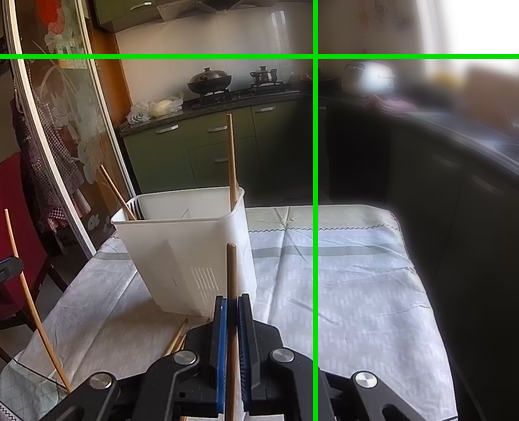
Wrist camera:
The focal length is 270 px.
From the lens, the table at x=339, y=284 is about 34.8 cm away.
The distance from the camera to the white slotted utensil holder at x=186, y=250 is 26.1 cm.
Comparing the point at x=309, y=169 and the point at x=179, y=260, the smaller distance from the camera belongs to the point at x=179, y=260.
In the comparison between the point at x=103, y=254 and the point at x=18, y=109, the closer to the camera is the point at x=103, y=254.
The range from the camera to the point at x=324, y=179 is 184.2 cm.
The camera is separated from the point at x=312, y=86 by 178.9 cm.
